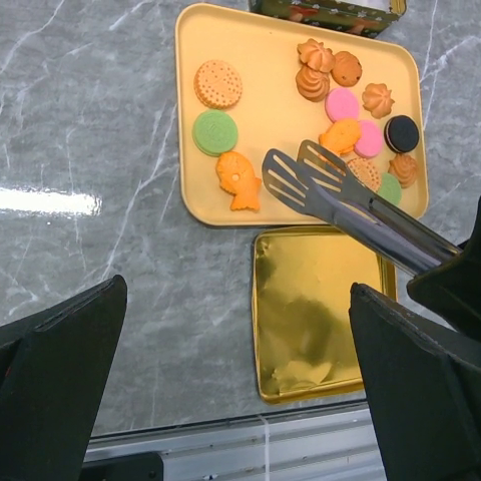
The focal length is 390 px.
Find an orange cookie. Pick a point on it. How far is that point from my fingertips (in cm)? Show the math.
Where the fingertips would meet: at (236, 289), depth ≈ 14.9 cm
Orange cookie: at (216, 80), depth ≈ 38.3 cm
Forward = object depth − fingertip depth = 38.3 − 14.9 = 23.4 cm
Right of the fingertips ≈ -2.9 cm
Down from the fingertips ≈ -17.7 cm
Straight-line distance = √(forward² + right² + down²) = √(23.4² + (-2.9)² + (-17.7)²) = 29.5 cm
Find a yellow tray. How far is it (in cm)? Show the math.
Position in the image: (308, 268)
Edges: (319, 226), (330, 394)
Span in the image = √((330 − 319)² + (394 − 226)²) = 168 px
True span ≈ 18.0 cm
Distance from the camera = focal length × true span ÷ span in the image = 390 × 18.0 ÷ 168 = 41.8 cm
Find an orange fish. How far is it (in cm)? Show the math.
Position in the image: (238, 180)
Edges: (238, 153), (238, 209)
Span in the image = 209 − 153 = 56 px
True span ≈ 5.4 cm
Distance from the camera = focal length × true span ÷ span in the image = 390 × 5.4 ÷ 56 = 37.6 cm
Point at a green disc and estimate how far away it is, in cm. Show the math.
Position in the image: (214, 132)
Edges: (214, 110), (214, 155)
Span in the image = 155 − 110 = 45 px
True span ≈ 4.5 cm
Distance from the camera = focal length × true span ÷ span in the image = 390 × 4.5 ÷ 45 = 39.0 cm
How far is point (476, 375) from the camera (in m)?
0.07
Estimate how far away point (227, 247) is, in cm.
39.1
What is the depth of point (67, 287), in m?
0.33
